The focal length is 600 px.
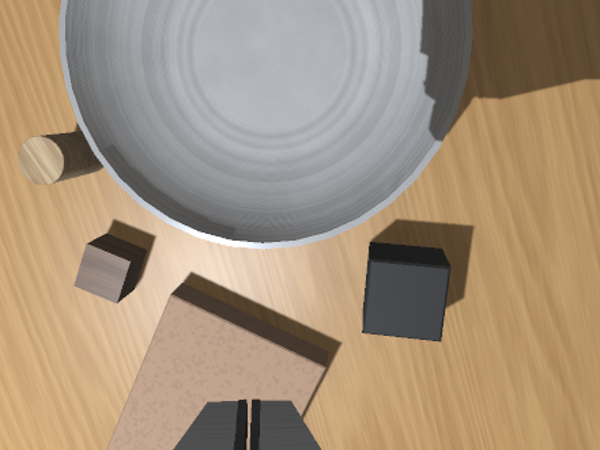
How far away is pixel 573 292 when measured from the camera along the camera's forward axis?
0.321 metres

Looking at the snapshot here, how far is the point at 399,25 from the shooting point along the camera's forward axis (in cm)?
29.1

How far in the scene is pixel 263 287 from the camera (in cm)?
33.9

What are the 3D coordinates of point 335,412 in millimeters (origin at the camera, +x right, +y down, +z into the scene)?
(20, 109, 349)

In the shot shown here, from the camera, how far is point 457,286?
327 millimetres

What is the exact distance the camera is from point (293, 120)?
31.5cm

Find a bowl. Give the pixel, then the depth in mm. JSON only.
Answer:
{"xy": [265, 61], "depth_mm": 310}

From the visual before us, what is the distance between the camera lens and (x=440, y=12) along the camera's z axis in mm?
273

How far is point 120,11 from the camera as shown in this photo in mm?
296

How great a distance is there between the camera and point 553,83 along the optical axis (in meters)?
0.301

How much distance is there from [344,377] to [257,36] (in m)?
0.192

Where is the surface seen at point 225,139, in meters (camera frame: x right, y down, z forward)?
(-0.040, -0.045, 0.320)

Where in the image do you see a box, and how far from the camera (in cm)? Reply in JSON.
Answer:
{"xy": [200, 371], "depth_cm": 32.9}

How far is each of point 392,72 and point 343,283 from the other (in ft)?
0.375

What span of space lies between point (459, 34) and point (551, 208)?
107mm

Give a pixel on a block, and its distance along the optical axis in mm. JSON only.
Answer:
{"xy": [406, 291], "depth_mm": 291}

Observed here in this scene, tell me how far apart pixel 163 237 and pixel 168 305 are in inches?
1.59

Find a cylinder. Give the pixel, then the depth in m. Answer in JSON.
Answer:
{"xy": [57, 158], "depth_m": 0.283}
